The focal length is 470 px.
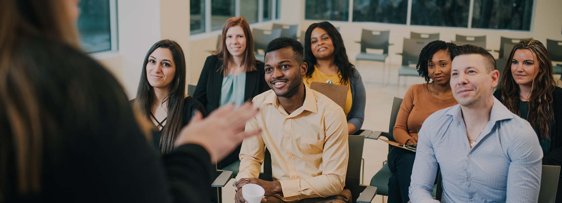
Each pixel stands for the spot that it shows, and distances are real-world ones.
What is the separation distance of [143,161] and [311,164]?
1652 millimetres

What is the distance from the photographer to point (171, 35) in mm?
5094

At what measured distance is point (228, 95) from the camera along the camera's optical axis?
3490 millimetres

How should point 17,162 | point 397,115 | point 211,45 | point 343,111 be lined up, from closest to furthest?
point 17,162, point 343,111, point 397,115, point 211,45

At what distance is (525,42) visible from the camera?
2.80 meters

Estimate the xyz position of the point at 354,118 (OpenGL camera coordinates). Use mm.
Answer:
(508, -114, -3262)

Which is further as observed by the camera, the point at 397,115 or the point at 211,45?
the point at 211,45

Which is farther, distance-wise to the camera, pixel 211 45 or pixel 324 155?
pixel 211 45

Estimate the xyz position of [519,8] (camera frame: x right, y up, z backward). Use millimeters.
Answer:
(4973, 1934, -9828)

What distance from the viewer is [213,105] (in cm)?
348

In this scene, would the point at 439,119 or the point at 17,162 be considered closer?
the point at 17,162

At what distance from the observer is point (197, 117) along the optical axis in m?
1.01

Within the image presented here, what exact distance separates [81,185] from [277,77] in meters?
1.75

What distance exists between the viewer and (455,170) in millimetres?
1993

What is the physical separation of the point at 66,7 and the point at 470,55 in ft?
5.62

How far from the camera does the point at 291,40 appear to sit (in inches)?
102

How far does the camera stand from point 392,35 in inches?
417

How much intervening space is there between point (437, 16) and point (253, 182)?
9135mm

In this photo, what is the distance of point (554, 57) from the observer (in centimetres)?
715

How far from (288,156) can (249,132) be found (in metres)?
1.32

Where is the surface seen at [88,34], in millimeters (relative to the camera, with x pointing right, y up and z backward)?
(-2091, 730, -5133)

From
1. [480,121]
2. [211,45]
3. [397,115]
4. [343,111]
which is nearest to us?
[480,121]

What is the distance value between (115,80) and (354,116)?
2.67 metres
